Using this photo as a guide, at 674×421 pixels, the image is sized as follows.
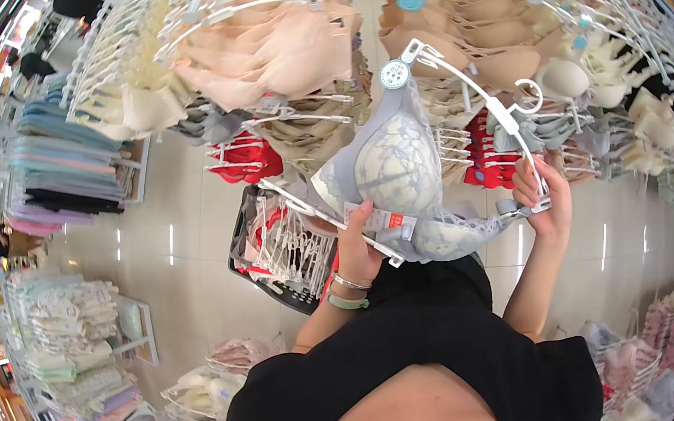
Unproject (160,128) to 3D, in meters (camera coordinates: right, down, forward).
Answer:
(-0.446, -0.215, 0.542)

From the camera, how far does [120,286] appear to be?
67.27 inches

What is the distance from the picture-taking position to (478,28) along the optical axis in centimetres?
35.4

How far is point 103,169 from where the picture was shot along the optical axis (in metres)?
1.096

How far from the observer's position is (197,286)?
5.157 ft

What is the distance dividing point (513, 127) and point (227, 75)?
0.429m

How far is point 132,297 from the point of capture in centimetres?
161.9

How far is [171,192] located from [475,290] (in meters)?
1.910

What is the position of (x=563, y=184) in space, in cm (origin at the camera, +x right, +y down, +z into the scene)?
(27.7, -3.6, 23.5)

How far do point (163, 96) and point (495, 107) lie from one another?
1.965 feet

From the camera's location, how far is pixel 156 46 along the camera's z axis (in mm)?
390

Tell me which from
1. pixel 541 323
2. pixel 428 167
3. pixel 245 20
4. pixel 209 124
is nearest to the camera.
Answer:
pixel 428 167

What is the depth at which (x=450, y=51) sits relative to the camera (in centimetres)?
35.2

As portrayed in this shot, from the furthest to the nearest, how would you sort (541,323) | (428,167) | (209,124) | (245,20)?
(209,124) > (245,20) > (541,323) > (428,167)

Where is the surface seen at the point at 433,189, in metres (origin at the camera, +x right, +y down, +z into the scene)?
(0.106, -0.024, 0.278)

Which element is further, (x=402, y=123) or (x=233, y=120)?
(x=233, y=120)

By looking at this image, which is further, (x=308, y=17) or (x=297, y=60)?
(x=297, y=60)

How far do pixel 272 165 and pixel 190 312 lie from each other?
1.251m

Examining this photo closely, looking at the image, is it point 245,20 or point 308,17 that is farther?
point 245,20

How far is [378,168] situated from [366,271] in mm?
138

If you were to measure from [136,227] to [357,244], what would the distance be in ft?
7.000

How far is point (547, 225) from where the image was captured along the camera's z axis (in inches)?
10.50

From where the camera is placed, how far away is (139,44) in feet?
1.129
